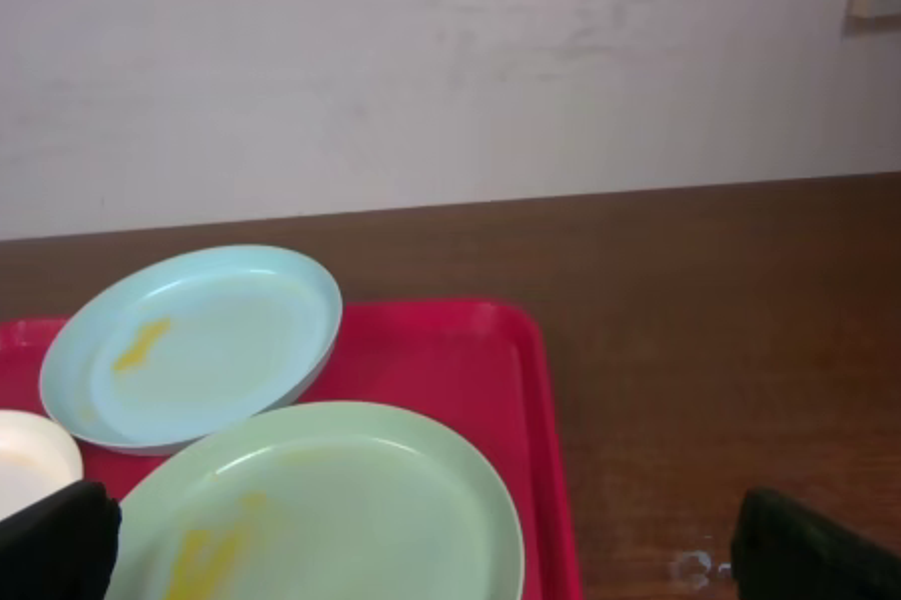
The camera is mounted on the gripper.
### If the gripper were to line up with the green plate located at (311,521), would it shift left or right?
Left.

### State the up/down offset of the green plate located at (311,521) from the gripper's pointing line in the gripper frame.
156 mm down.

